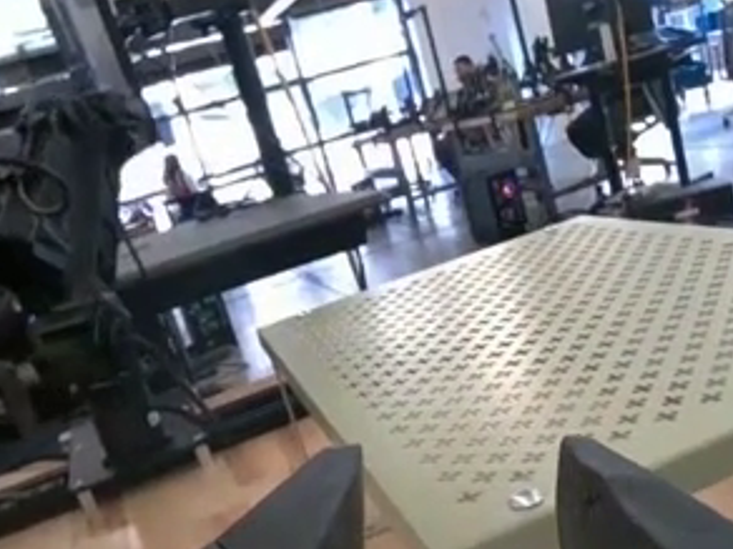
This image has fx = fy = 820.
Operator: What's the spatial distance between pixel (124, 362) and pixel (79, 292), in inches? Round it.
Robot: Roughly 3 in in a straight line.
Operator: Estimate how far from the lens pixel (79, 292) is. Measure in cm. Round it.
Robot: Approximately 69 cm.
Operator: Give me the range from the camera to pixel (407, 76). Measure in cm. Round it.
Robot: Roughly 477 cm from the viewpoint.
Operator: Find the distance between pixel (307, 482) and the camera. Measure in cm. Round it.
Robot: The depth is 9 cm.
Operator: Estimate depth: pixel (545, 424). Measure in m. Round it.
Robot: Approximately 0.26 m.
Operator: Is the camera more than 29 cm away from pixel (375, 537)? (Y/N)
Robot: Y
